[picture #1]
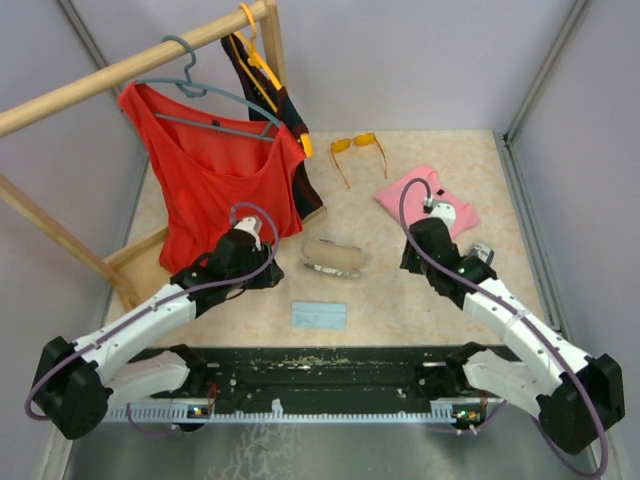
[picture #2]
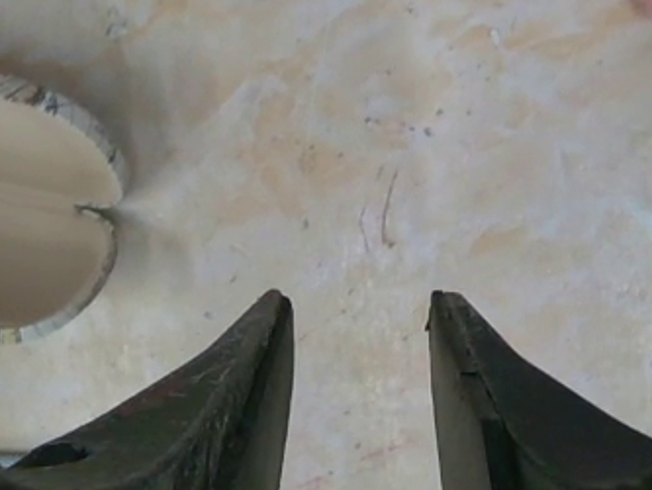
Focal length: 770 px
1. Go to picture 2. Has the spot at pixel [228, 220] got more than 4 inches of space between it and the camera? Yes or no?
Yes.
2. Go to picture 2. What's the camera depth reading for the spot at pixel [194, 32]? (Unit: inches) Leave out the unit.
11.0
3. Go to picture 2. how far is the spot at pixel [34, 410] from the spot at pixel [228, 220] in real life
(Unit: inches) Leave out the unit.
4.3
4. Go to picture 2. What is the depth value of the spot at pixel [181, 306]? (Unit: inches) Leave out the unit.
11.5
